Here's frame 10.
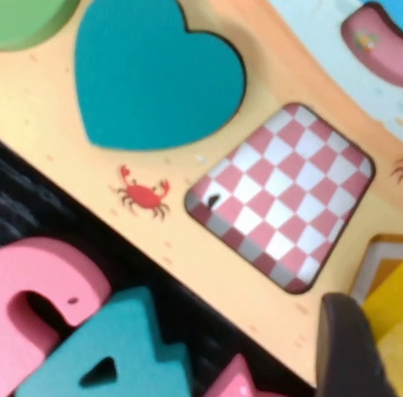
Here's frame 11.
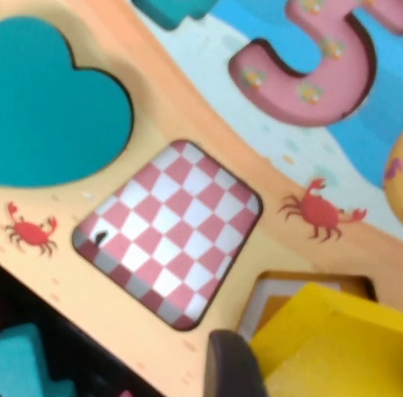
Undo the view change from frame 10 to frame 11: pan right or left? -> left
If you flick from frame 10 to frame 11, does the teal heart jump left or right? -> left
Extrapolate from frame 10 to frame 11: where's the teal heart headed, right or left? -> left
